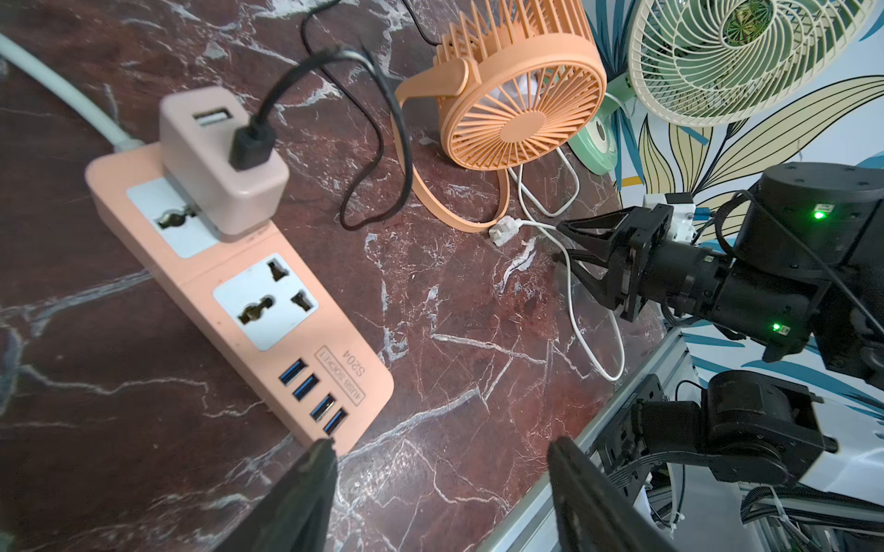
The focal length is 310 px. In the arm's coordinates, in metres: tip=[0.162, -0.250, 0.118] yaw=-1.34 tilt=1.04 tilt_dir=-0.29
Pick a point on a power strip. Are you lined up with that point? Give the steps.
Power strip: pixel (247, 290)
Where the gripper would land, going straight down: (337, 433)
Error right in the image ≈ -0.050 m
Error up in the image ≈ 0.059 m
Image right, in the arm's axes = (cos(yaw), sin(yaw)) = (cos(-1.34), sin(-1.34)) = (0.229, -0.973)
Image up, in the arm's axes = (-sin(yaw), cos(yaw)) = (0.973, 0.229)
Move = error right × image right + error up × image up = -0.050 × (0.229, -0.973) + 0.059 × (0.973, 0.229) = (0.046, 0.062) m
New position = tip + move = (0.162, -0.250) + (0.046, 0.062) = (0.208, -0.188) m
Distance to move = √(0.046² + 0.062²) = 0.077 m
Lined up (within 0.02 m)? 0.077 ≥ 0.02, so no
